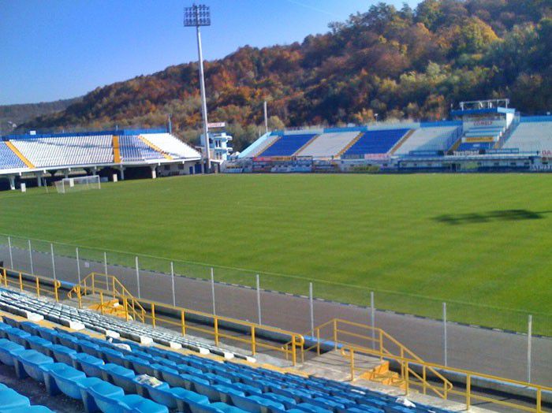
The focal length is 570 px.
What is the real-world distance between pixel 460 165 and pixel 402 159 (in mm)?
6743

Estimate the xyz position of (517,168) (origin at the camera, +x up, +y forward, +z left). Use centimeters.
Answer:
(361, 5400, -2283)

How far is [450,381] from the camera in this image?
426 inches

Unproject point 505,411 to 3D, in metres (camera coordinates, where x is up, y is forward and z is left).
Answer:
(-3.40, 9.51, -3.81)

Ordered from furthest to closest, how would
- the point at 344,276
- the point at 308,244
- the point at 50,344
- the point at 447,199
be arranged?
1. the point at 447,199
2. the point at 308,244
3. the point at 344,276
4. the point at 50,344

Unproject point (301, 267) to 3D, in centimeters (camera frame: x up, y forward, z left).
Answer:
(-217, 2028, -91)

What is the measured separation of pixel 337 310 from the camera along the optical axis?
14.5 metres

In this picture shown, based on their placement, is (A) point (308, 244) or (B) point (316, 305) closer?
(B) point (316, 305)

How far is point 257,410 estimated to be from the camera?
616 centimetres

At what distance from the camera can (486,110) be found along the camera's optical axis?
63062mm

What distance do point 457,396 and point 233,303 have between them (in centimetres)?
734

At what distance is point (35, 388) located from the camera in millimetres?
6938

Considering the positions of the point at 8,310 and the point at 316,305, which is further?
the point at 316,305

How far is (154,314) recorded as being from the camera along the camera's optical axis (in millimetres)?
14836

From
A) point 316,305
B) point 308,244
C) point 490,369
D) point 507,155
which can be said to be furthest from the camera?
point 507,155

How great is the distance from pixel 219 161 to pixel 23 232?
162 feet

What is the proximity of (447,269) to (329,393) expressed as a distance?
1162 cm

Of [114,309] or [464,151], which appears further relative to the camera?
[464,151]

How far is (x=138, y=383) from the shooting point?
643cm

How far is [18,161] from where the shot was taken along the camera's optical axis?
213ft

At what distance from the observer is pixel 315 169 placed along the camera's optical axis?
68500mm

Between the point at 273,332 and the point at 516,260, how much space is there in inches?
399

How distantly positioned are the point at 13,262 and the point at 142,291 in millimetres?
7449
